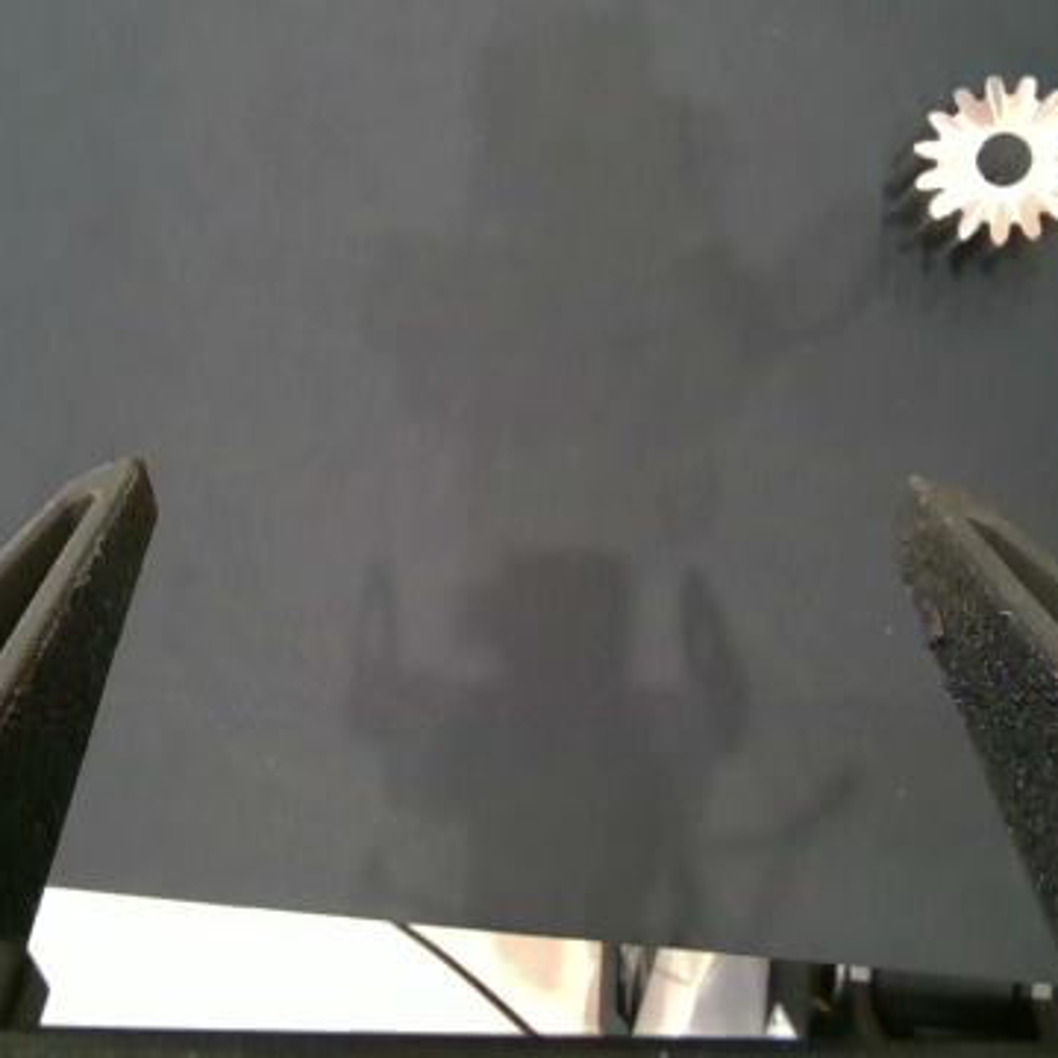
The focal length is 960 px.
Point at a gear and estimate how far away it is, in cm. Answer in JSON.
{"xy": [1003, 177], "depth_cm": 29.3}
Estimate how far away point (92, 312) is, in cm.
35.2
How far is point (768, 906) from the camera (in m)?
0.32
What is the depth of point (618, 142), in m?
0.33
